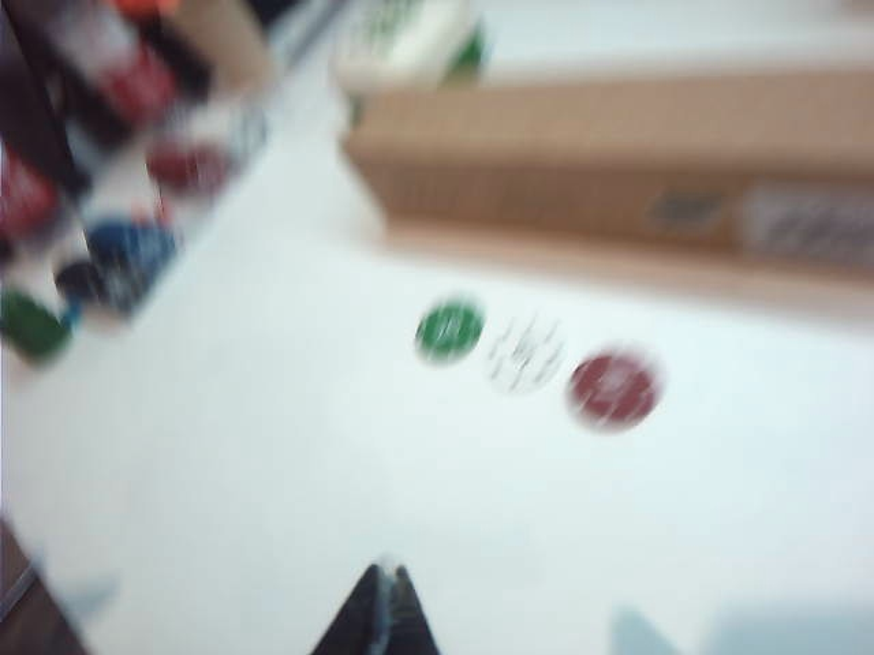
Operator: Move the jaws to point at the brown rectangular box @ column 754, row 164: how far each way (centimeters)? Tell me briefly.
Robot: 12.5 cm to the right and 0.9 cm up.
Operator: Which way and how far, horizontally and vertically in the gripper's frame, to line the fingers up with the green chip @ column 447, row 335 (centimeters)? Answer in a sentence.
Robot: It's 0.6 cm to the right and 10.0 cm down in the gripper's frame.
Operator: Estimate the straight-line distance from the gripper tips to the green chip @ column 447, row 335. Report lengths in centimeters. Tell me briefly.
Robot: About 24.5 cm from the green chip @ column 447, row 335.
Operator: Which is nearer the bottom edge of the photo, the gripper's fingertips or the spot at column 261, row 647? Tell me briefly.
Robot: The spot at column 261, row 647 is nearer the bottom of the photo than the gripper's fingertips.
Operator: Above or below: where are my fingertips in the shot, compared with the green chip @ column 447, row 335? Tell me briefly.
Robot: In the shot, the fingertips are below the green chip @ column 447, row 335.
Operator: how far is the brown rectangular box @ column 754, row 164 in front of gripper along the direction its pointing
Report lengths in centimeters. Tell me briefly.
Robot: Close to 17.9 cm.
